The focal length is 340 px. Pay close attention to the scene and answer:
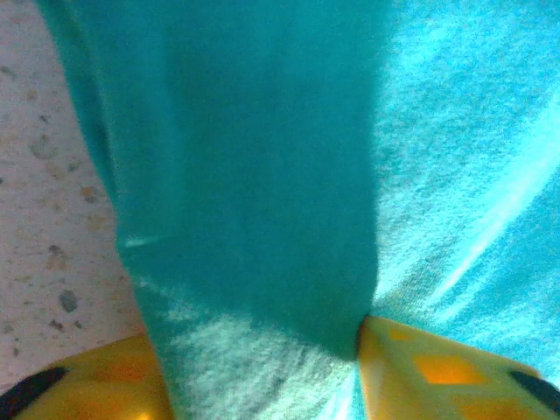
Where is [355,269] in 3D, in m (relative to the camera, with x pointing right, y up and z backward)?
(0.019, -0.015, -0.086)

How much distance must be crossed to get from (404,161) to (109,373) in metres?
0.077

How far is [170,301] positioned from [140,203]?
0.87 inches

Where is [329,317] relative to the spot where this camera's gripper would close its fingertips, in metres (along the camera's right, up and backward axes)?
(0.011, 0.007, 0.006)

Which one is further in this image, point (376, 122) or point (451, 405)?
point (376, 122)

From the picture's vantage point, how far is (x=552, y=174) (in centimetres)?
9.2

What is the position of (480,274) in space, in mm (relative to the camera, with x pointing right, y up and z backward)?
(58, -19, -98)

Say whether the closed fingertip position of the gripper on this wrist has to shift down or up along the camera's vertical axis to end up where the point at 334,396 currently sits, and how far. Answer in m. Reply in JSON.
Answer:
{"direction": "down", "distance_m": 0.019}

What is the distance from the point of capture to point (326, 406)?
0.317ft

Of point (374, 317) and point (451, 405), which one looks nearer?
point (451, 405)

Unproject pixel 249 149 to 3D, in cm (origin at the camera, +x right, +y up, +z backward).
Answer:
(-0.6, 1.3, -7.2)

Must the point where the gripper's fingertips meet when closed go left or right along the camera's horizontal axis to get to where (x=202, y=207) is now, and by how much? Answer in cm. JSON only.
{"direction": "left", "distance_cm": 1.8}

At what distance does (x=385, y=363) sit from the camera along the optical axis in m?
0.067

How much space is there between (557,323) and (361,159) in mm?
92

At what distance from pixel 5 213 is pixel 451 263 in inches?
4.07

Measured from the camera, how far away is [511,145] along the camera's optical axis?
0.086 meters

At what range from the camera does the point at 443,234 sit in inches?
3.48

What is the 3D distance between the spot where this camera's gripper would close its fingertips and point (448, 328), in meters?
0.049

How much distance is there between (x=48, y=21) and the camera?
54mm

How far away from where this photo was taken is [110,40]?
5.7 centimetres

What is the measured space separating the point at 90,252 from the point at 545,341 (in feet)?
0.454

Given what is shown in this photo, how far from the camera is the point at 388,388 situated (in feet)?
0.211

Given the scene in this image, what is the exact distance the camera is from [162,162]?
0.219ft
